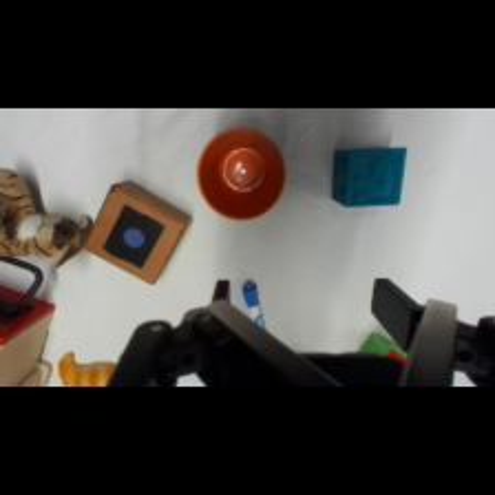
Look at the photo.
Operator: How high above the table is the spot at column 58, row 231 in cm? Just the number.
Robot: 4.6
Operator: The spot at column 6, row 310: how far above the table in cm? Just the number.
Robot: 4.5
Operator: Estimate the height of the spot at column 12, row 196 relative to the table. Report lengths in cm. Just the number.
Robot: 3.1
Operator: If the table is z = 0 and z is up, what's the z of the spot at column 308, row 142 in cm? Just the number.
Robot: 0.0
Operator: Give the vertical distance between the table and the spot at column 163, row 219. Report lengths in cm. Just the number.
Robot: 3.7
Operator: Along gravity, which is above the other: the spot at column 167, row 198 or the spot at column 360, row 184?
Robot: spot at column 360, row 184
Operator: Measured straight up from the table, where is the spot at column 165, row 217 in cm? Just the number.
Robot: 3.7
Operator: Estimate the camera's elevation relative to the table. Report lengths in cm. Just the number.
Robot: 32.6
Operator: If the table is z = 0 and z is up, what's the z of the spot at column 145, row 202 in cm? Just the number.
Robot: 3.4
